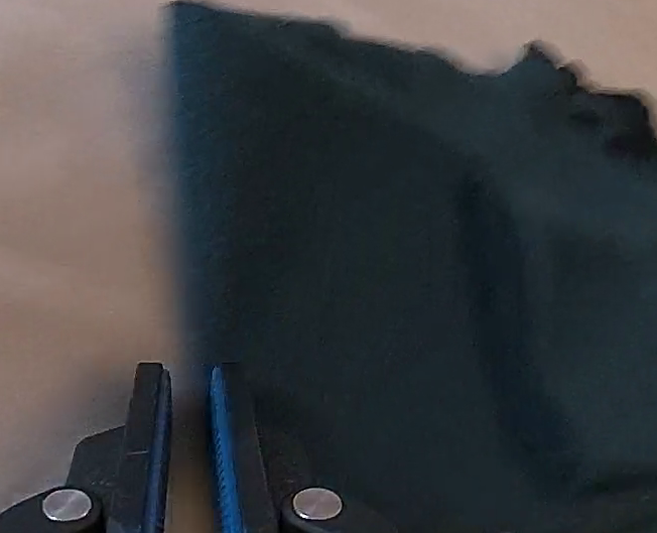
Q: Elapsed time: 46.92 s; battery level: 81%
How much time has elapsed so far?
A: 46.92 s
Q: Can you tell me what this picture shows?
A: A black gripper with blue-lined jaws is poised at the edge of a dark, wrinkled piece of fabric lying on a blurry tan surface.
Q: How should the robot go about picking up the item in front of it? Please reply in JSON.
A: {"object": "dark cloth", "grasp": "pinch the fabric near its edge", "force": "gentle but firm", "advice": "lift slowly so the fabric does not slip or bunch up"}
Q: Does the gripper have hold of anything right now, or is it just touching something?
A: Its jaws are open with nothing clearly gripped between them, though one jaw is over or against the edge of the dark cloth.
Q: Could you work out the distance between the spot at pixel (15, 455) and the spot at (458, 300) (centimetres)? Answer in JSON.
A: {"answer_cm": 12}
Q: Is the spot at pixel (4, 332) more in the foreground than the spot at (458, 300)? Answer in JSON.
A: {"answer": true}
